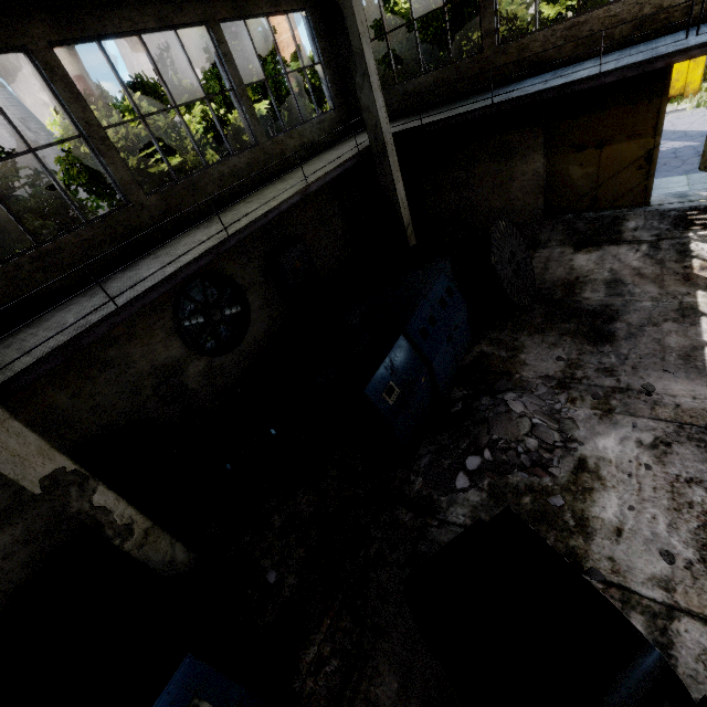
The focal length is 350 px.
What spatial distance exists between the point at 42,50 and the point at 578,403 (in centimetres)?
1101

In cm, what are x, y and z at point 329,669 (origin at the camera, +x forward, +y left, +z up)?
(441, 30, -395)

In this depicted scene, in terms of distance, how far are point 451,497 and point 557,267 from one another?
719cm

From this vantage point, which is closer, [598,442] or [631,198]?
[598,442]

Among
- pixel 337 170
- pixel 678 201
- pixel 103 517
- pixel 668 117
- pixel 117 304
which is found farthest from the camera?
pixel 668 117

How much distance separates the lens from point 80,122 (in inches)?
257

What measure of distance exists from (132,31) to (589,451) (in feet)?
37.7

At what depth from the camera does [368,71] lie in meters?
8.51

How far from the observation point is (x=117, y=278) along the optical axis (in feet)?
21.6

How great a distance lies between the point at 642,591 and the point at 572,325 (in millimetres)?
5136

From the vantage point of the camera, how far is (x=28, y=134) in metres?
53.7

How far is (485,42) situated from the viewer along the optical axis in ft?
31.8

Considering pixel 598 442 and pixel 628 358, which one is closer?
pixel 598 442

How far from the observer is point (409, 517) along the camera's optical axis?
18.3 ft

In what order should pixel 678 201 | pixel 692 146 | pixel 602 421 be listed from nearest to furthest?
pixel 602 421 → pixel 678 201 → pixel 692 146

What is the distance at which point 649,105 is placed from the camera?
9156 millimetres

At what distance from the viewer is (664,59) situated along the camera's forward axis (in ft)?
22.3

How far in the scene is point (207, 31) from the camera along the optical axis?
328 inches

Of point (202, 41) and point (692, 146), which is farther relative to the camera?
point (202, 41)

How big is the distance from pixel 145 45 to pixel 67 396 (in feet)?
23.9

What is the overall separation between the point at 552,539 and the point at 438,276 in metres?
4.96

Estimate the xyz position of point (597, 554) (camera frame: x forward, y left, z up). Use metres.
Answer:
(4.46, -3.07, -2.53)

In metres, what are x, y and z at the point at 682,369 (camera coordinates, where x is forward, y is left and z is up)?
(6.05, -5.63, -0.27)
